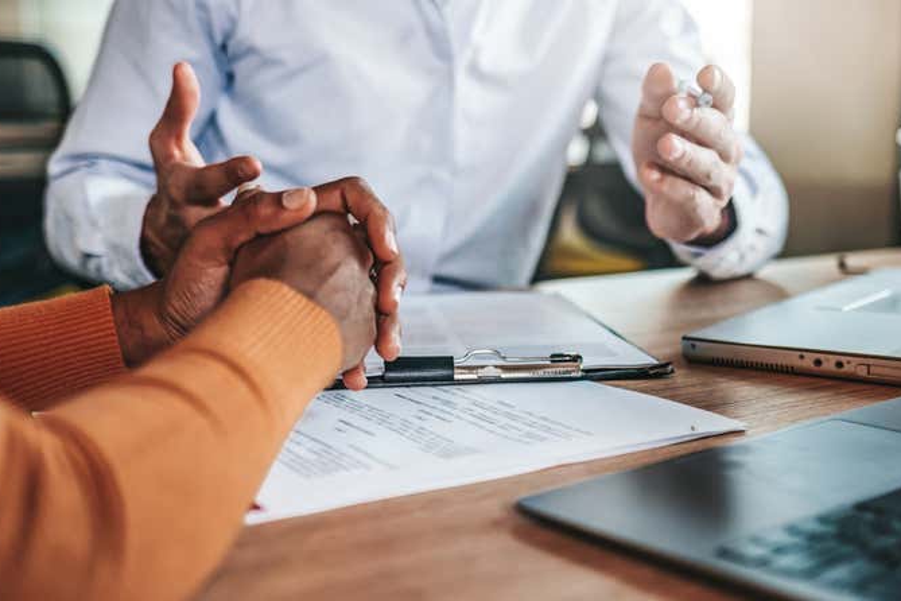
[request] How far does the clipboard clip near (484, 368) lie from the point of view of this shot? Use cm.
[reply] 96.4
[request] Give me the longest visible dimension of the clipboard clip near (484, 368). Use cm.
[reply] 11.2
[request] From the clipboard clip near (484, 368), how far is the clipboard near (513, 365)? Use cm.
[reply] 1.7
